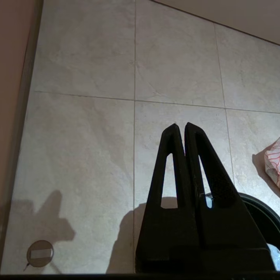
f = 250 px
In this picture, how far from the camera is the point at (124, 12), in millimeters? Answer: 938
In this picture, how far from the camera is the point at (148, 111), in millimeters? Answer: 802
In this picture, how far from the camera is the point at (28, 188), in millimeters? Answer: 665
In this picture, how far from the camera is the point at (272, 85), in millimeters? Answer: 913
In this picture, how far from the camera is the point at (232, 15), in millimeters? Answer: 936
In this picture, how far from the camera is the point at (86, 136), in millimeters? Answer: 741
